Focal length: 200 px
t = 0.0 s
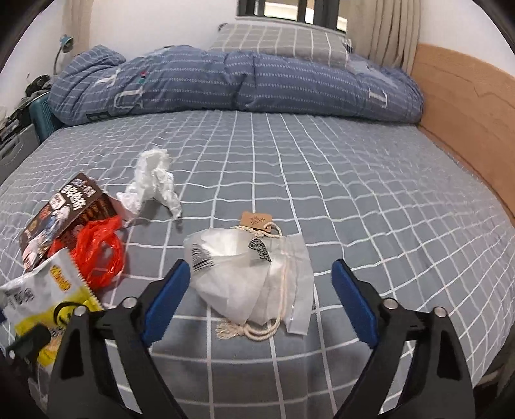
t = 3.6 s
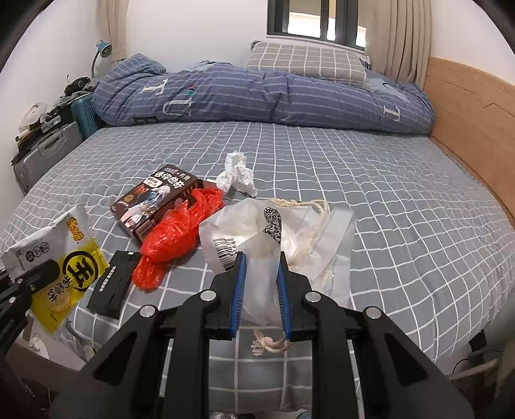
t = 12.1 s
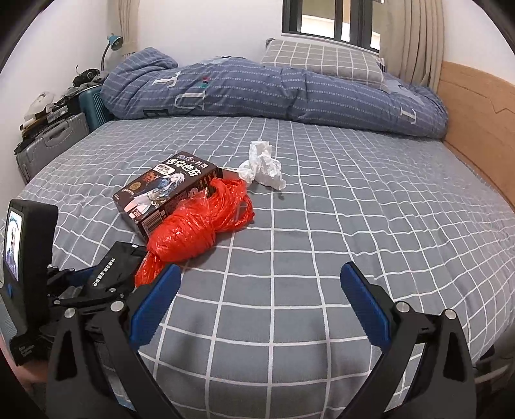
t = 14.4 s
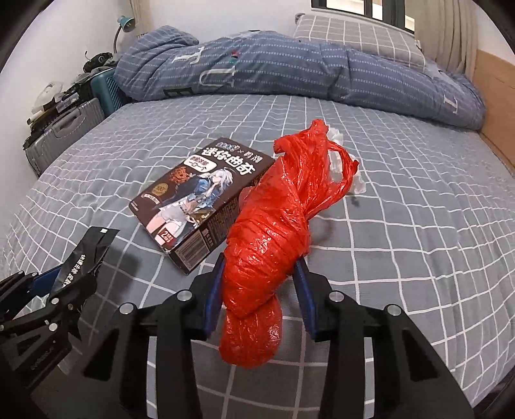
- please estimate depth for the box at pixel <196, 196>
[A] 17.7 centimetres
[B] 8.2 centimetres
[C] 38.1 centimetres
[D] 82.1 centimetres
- [A]
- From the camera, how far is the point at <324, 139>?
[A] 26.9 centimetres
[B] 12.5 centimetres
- [B]
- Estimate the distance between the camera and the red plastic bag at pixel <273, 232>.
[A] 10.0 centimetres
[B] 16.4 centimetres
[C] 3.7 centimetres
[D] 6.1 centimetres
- [A]
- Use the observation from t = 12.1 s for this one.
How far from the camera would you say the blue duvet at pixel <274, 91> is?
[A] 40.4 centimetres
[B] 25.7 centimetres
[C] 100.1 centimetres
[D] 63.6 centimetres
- [D]
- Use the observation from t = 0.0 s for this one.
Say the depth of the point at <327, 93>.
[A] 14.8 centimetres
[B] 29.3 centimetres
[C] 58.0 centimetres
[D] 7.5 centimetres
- [C]
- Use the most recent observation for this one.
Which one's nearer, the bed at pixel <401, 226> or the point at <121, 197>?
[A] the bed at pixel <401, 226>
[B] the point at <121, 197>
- [A]
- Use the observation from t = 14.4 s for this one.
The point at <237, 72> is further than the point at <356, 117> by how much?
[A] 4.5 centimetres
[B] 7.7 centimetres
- [B]
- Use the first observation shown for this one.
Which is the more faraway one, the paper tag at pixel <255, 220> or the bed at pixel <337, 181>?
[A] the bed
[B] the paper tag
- [A]
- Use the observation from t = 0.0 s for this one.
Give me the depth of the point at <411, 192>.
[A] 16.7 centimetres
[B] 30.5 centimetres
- [B]
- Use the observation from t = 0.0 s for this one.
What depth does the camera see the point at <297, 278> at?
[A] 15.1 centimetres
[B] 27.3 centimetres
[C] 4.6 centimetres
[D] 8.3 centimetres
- [A]
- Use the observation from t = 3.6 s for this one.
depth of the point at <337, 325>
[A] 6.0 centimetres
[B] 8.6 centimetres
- [A]
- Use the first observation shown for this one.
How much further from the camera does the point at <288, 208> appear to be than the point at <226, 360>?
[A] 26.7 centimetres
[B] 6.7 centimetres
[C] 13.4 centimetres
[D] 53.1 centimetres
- [C]
